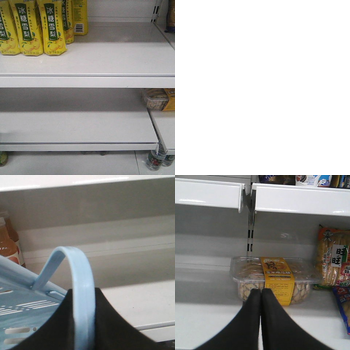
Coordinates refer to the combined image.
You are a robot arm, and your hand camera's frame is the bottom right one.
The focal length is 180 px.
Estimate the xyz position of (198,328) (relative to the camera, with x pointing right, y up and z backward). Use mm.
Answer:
(-139, -143, -400)

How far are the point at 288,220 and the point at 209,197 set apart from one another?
400mm

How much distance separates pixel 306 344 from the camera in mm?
62

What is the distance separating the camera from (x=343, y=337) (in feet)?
1.327

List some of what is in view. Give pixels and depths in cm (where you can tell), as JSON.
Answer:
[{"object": "clear snack box", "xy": [271, 280]}, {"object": "rice-cracker packet", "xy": [336, 258], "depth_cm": 57.0}]

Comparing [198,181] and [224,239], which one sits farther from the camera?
[224,239]

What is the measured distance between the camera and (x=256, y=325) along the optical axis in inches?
2.98

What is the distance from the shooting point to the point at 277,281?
17.26 inches

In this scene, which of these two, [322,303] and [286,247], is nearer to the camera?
[322,303]

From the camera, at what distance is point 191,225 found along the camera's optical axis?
601mm

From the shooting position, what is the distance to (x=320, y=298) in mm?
543

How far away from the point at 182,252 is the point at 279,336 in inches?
25.44

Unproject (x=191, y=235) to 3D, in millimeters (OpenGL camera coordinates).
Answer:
(-242, 95, -615)

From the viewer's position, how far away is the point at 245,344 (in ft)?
0.200

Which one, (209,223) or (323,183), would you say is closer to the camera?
(323,183)

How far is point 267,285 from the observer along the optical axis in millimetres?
439

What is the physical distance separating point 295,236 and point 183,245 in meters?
0.389
